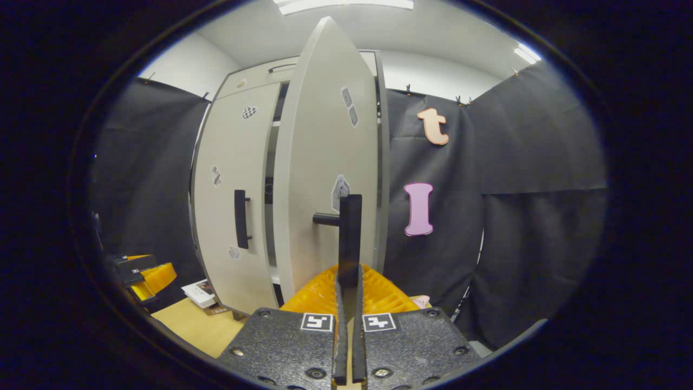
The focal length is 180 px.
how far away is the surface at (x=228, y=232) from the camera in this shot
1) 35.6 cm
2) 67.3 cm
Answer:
1)
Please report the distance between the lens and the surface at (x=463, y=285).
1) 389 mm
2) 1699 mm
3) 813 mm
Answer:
3)
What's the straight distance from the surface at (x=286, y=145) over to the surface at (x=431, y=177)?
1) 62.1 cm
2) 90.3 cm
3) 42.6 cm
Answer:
2)
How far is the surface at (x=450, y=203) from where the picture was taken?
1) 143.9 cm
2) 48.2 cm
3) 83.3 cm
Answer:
3)
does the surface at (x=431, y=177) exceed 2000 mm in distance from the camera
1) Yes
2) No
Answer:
2)
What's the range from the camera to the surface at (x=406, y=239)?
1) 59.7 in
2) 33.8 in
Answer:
2)
